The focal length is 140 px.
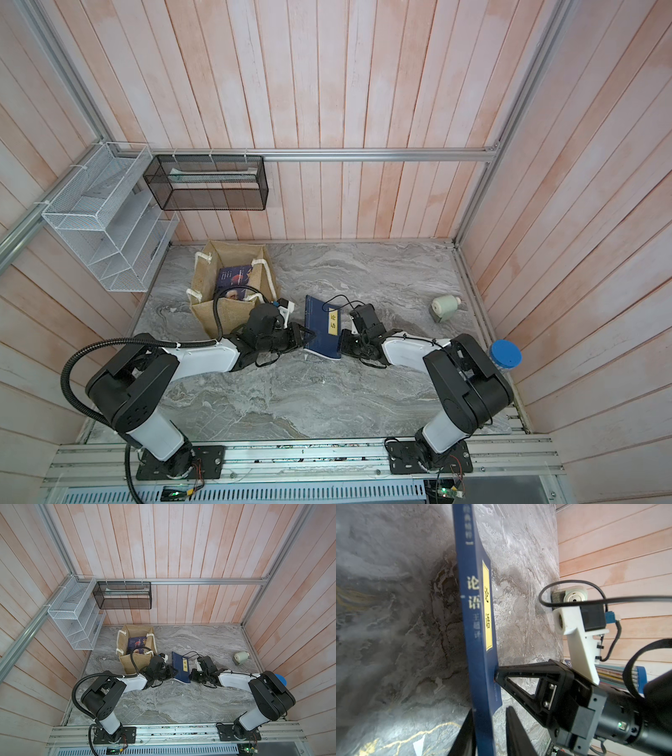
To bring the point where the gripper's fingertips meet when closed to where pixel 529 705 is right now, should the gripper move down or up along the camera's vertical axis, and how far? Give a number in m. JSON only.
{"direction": "down", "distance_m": 0.030}

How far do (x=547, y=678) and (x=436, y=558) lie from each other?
6.40 inches

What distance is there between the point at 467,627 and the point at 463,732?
0.049 m

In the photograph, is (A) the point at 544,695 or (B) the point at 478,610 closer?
(B) the point at 478,610

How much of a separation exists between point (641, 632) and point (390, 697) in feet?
2.234

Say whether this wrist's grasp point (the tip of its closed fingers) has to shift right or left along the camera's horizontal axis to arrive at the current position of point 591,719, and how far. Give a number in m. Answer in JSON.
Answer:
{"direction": "right", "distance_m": 0.088}

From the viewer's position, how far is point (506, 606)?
0.747 feet

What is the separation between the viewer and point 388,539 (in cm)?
9.8

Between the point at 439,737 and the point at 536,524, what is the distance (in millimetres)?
425

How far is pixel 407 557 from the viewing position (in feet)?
0.357

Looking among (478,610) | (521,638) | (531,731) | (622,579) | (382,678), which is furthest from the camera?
(622,579)

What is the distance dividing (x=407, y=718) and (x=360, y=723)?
0.094 feet

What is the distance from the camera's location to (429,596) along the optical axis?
123 mm

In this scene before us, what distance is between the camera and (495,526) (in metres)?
0.212

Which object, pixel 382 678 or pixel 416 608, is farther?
pixel 416 608

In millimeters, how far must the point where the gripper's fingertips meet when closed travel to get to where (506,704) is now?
138

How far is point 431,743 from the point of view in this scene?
0.118m

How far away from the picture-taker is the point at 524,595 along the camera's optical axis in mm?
285

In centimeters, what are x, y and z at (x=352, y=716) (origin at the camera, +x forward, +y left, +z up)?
(7.8, 9.4, -5.0)

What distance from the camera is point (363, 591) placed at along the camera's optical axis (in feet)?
0.280

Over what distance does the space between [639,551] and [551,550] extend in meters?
0.282

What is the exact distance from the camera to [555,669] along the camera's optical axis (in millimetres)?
157

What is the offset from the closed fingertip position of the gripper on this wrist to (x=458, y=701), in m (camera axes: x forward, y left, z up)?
(0.051, 0.040, -0.018)

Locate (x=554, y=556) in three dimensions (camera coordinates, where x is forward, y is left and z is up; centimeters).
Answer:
(47.3, -15.7, 22.0)

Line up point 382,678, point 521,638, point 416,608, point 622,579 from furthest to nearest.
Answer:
1. point 622,579
2. point 521,638
3. point 416,608
4. point 382,678

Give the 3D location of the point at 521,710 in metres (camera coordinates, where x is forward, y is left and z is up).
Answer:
(0.259, -0.031, -0.137)

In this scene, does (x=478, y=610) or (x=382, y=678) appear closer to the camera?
(x=478, y=610)
